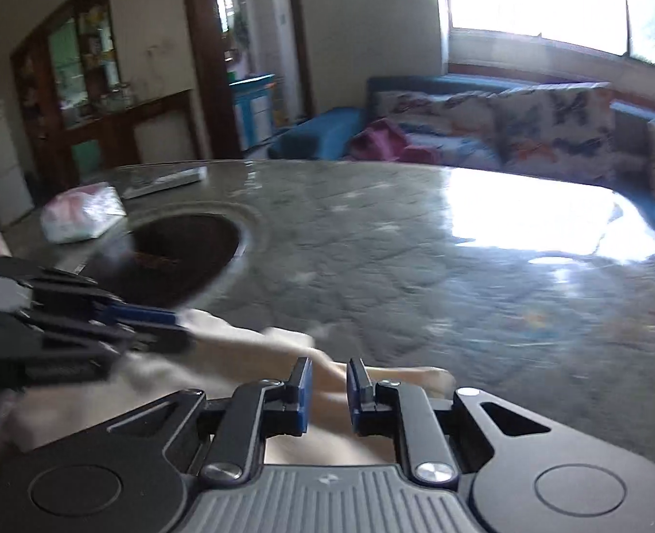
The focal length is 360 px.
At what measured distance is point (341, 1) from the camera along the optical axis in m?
1.632

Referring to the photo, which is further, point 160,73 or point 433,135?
point 160,73

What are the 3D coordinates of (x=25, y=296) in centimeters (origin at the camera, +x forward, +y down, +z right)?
(15.8, 1.5, -17.9)

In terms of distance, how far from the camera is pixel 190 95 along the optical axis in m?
2.295

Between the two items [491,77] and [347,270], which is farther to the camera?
[491,77]

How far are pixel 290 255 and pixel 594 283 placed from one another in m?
0.300

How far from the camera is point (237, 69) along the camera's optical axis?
11.073 feet

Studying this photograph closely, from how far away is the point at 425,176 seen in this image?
0.513 m

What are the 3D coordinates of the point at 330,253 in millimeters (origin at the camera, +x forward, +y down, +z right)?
(355, -13, 3)

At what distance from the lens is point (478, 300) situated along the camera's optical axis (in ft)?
0.898

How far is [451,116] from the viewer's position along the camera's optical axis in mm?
1567

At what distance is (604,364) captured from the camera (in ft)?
0.644

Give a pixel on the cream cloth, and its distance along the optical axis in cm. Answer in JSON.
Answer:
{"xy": [251, 346], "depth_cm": 21.7}

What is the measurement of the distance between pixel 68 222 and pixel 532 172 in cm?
172.0

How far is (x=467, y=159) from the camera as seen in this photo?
1.461 meters

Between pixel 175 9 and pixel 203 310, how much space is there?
2.676m

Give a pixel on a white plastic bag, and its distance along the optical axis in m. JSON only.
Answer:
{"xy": [81, 215], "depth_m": 0.440}

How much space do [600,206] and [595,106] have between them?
56.40 inches

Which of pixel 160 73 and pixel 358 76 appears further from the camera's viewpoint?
pixel 160 73
